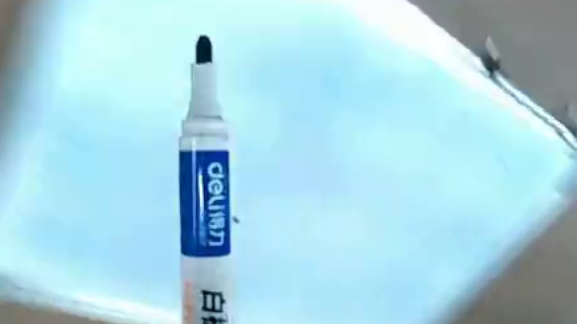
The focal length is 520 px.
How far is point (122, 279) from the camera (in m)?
0.39
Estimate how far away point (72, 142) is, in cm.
31.2
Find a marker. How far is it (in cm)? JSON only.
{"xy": [203, 146], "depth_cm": 12.9}
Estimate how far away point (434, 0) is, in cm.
33.2
